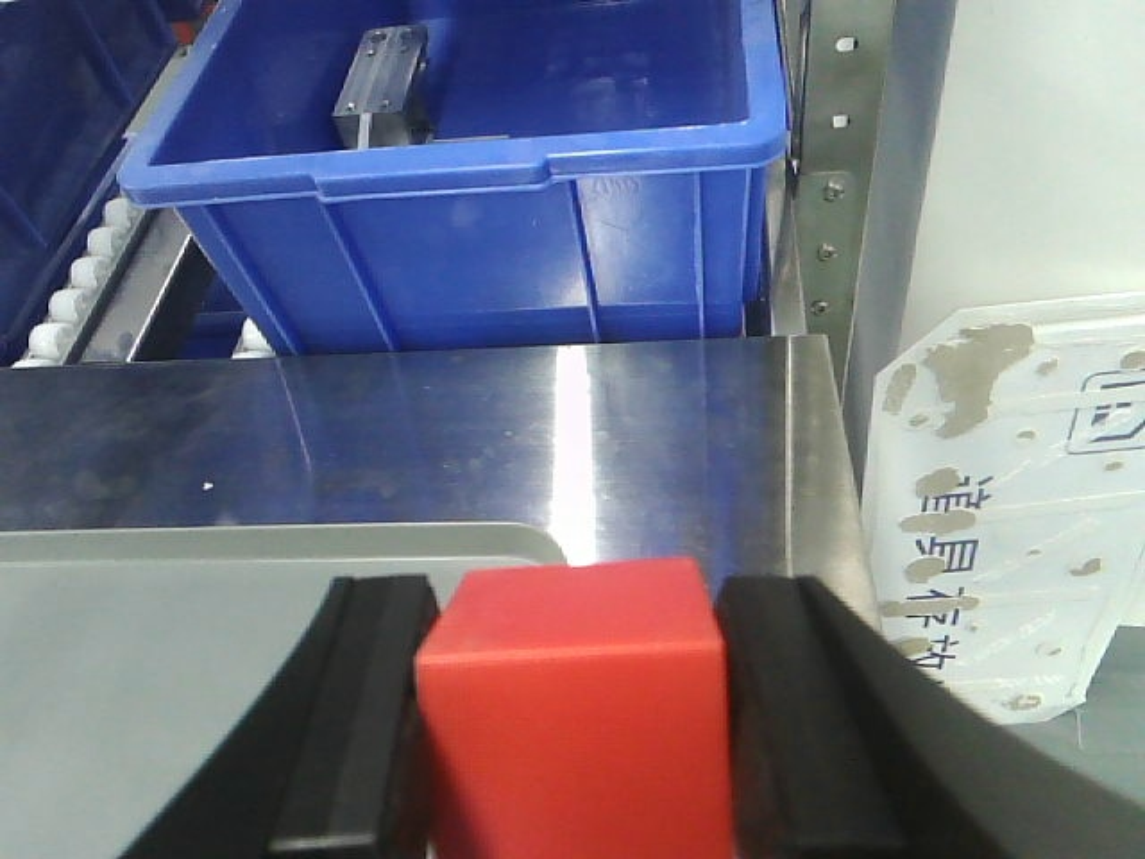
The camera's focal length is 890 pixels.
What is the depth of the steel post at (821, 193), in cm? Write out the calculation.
True size ≈ 5.2 cm
Edges: (795, 191), (868, 199)
Apparent size = √((868 − 795)² + (199 − 191)²) = 73 px
Distance from the camera = focal length × true size / apparent size = 890 × 5.2 / 73 = 63.4 cm
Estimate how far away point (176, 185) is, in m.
0.479
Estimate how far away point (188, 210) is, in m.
0.497
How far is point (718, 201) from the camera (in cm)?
47.6
